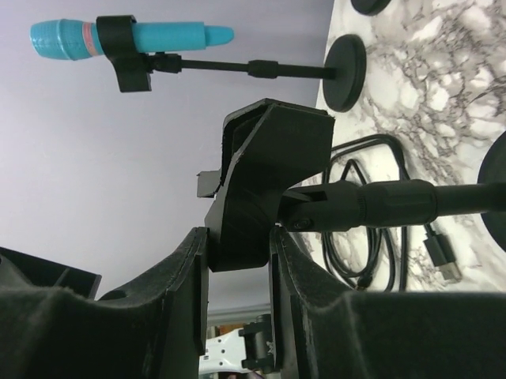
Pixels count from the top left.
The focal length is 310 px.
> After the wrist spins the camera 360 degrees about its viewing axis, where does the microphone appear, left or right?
left
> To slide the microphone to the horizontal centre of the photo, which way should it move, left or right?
right
